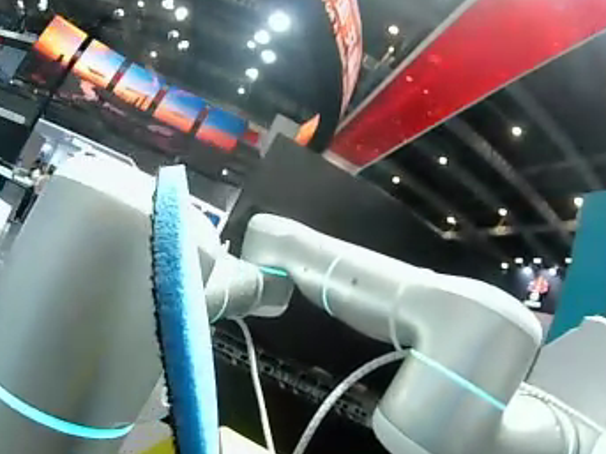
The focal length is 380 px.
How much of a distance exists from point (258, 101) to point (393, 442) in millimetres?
6976

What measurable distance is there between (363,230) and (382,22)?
10.872 feet

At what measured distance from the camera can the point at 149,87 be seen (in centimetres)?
627.7

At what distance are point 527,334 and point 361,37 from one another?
511.3 cm

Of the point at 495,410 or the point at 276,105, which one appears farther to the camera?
the point at 276,105

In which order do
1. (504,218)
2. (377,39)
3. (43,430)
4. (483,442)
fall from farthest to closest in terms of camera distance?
1. (504,218)
2. (377,39)
3. (483,442)
4. (43,430)

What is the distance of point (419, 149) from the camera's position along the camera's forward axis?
6.189m

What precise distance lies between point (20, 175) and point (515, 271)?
9411 millimetres

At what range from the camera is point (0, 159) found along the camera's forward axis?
171.40 inches

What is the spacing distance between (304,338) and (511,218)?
5.572 meters

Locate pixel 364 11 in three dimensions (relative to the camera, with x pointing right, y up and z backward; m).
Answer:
(0.926, 2.792, -4.232)

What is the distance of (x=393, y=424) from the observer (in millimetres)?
303

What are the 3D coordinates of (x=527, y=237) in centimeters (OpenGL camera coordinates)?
(440.5, 0.8, -635.5)

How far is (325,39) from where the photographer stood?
4618mm

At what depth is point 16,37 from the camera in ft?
17.309

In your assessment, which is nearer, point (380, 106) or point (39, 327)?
point (39, 327)

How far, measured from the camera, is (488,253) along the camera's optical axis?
7.072m

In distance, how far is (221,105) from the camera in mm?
6686

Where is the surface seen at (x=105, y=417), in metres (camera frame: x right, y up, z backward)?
(-0.083, -0.081, -0.129)

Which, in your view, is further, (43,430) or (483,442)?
(483,442)

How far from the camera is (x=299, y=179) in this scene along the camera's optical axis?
2.400 metres

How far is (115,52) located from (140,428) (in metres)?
7.262

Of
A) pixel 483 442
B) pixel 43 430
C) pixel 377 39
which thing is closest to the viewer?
pixel 43 430
